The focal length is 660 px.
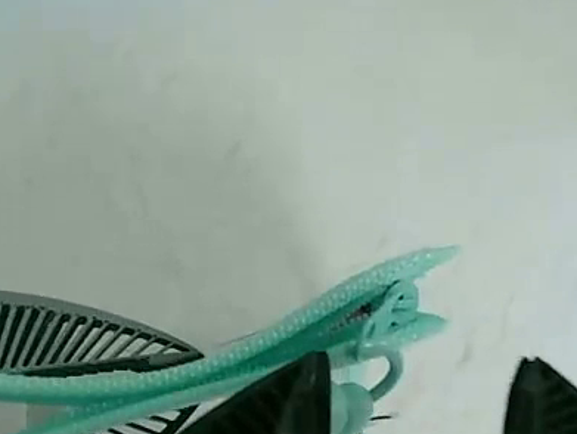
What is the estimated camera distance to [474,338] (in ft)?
1.126

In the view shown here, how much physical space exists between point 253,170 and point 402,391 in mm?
143

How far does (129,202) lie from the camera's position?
35.7 centimetres

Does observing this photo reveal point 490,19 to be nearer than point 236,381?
No

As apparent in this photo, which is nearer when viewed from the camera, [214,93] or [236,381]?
[236,381]

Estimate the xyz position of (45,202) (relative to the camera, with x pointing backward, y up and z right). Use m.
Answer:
(-0.353, 0.006, -0.121)

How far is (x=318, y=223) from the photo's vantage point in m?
0.360

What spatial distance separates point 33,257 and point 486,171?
0.246 m

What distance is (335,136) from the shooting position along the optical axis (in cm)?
38.1

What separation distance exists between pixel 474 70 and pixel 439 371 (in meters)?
0.187

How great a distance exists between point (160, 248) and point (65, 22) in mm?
141

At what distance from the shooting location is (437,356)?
338 millimetres

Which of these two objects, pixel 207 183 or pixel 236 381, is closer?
pixel 236 381

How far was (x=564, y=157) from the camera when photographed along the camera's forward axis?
1.271ft

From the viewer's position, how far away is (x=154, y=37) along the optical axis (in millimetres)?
394

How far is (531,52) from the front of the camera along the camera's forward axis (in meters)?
0.413

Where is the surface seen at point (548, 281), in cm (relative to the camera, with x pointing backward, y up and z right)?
(-35.8, -3.5, 14.5)

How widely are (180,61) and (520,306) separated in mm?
233

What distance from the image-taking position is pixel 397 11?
0.416 metres

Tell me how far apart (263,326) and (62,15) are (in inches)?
8.11

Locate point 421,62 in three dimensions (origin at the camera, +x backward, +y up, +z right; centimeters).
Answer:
(-40.3, 9.3, 8.0)
